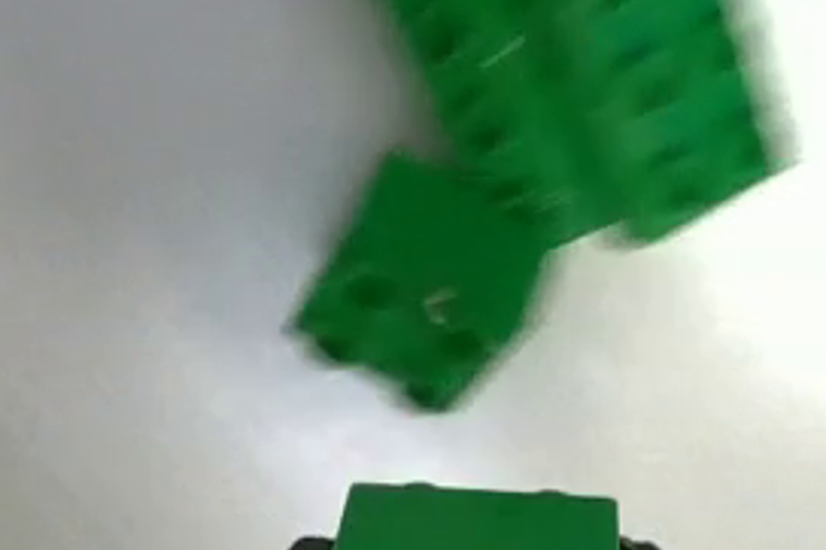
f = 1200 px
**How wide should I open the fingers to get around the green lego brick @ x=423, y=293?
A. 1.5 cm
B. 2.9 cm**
B.

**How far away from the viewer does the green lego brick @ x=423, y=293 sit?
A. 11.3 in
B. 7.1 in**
B.

